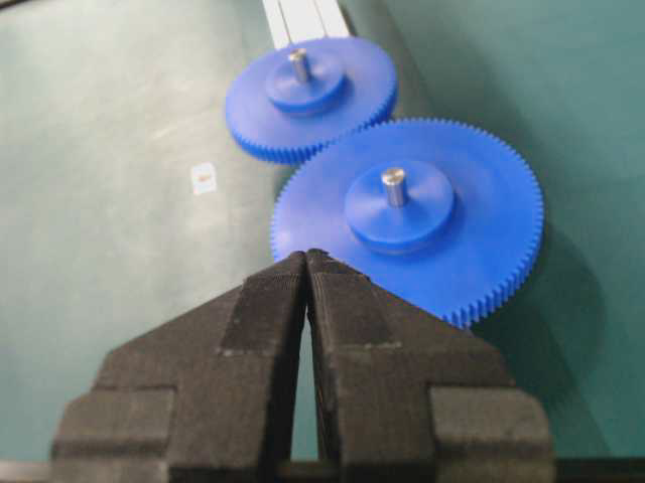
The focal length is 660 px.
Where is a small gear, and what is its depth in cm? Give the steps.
Position in the image: (309, 93)
Opposite edges: (232, 134), (387, 56)
Apparent span = sqrt((387 - 232)^2 + (134 - 56)^2) = 174 px
Actual span ≈ 11.7 cm
Depth = focal length * actual span / apparent span = 660 * 11.7 / 174 = 44.4 cm
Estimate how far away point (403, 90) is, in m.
0.494
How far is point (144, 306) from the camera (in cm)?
42.6
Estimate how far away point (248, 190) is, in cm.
46.9
